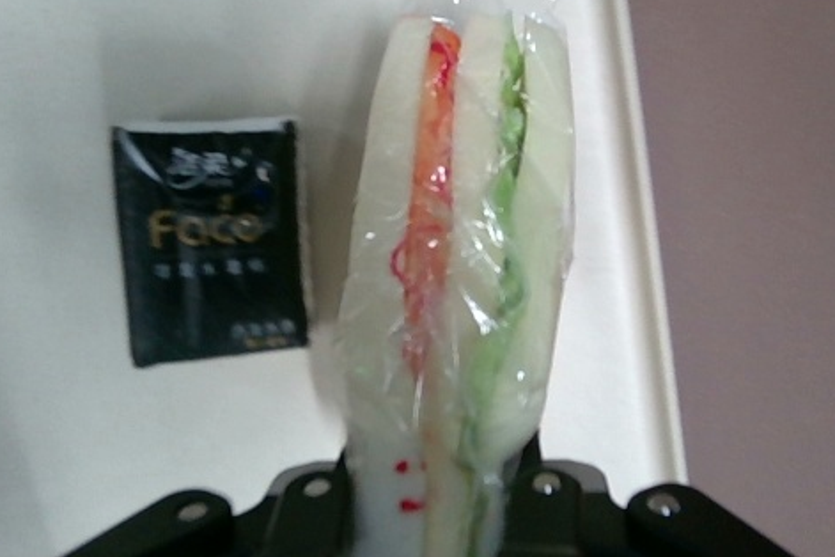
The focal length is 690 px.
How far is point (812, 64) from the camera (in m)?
0.272
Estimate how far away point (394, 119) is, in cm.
13.9
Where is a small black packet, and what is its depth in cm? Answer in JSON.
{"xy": [208, 190], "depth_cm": 20.4}
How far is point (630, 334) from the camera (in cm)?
26.1
